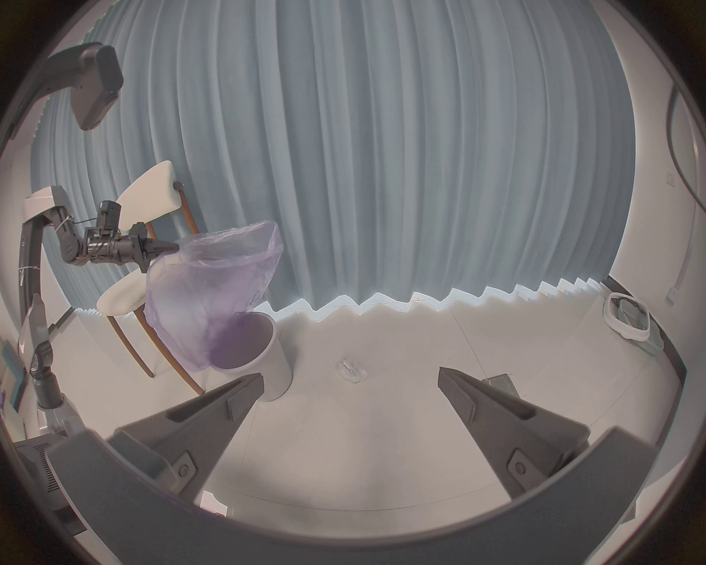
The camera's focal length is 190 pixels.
Question: Tell me if the spot at pixel 268,139 is beyond 300 mm from the camera.
a: Yes b: No
Answer: a: Yes

Question: Work out how far the spot at pixel 407,122 is from the camera's viewpoint.
a: 278 mm b: 497 mm
Answer: b: 497 mm

Question: camera to the spot at pixel 390,452 distance pls
a: 415 mm b: 885 mm
Answer: a: 415 mm

Question: I'd like the distance from the camera to the spot at pixel 243,442.
a: 436 mm b: 207 mm c: 916 mm d: 99 mm
Answer: a: 436 mm

Question: Is the spot at pixel 471,445 nearer to the camera than the spot at pixel 414,304, or the other way round?
a: the spot at pixel 471,445 b: the spot at pixel 414,304
Answer: a: the spot at pixel 471,445

Question: What depth would a depth sensor at the camera report for the spot at pixel 408,149?
a: 550 mm b: 1202 mm c: 2625 mm d: 5732 mm
Answer: a: 550 mm

